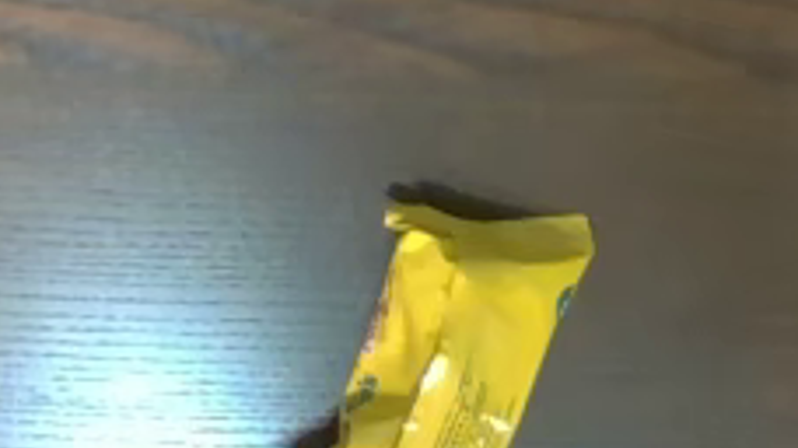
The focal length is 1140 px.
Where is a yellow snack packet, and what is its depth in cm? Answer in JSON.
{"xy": [484, 274], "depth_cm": 33.1}
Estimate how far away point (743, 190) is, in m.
0.363
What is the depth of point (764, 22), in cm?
35.3
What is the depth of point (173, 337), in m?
0.355
